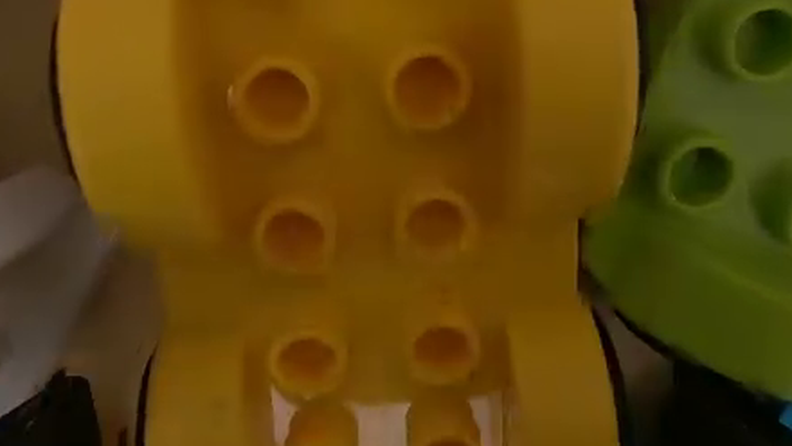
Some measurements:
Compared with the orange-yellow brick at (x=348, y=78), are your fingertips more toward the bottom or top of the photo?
bottom

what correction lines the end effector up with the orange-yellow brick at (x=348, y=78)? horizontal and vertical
left: 0cm and up: 5cm

